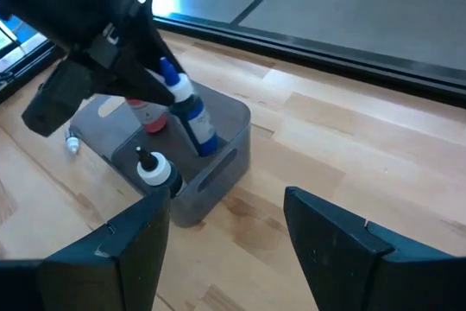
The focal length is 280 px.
**Question:** How far are the fingers' ends from the red-topped bottle at (151, 117)? Tell me briefly.
**Answer:** The gap between the jaw tips and the red-topped bottle at (151, 117) is about 294 mm.

**Question:** How far are the fingers' ends from the blue-capped bottle at (194, 117)? Tell me briefly.
**Answer:** The gap between the jaw tips and the blue-capped bottle at (194, 117) is about 180 mm.

